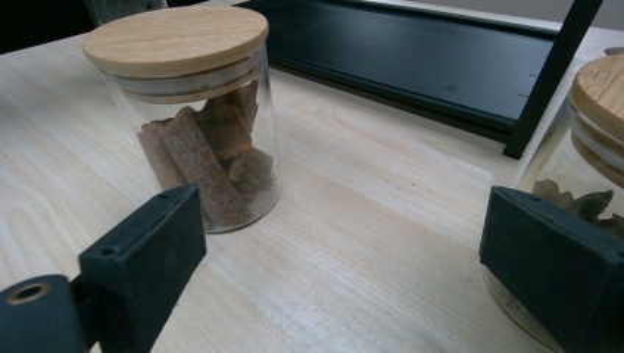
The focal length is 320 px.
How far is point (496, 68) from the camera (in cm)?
26.5
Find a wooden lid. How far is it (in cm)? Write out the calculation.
Position in the image: (174, 41)
Endpoints: (85, 55), (267, 29)
Span in pixels = sqrt((267 - 85)^2 + (55 - 29)^2) = 184 px
Actual span ≈ 6.2 cm
Depth = focal length * actual span / span in pixels = 320 * 6.2 / 184 = 10.8 cm
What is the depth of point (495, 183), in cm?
17.9
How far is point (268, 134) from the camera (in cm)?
14.5
